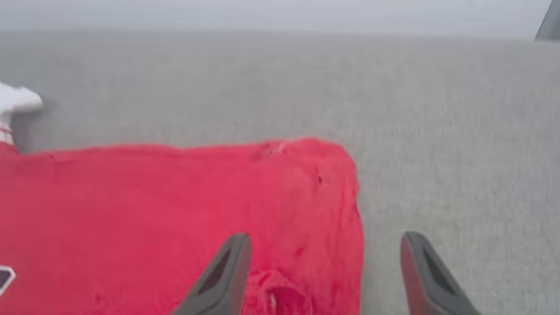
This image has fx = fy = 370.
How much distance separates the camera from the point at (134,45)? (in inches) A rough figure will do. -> approximately 16 in
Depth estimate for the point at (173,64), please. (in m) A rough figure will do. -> approximately 0.37 m
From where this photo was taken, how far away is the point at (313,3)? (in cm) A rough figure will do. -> approximately 52 cm
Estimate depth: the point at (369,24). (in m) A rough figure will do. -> approximately 0.53 m
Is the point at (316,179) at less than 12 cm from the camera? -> no
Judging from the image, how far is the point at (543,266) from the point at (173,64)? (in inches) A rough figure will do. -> approximately 13 in
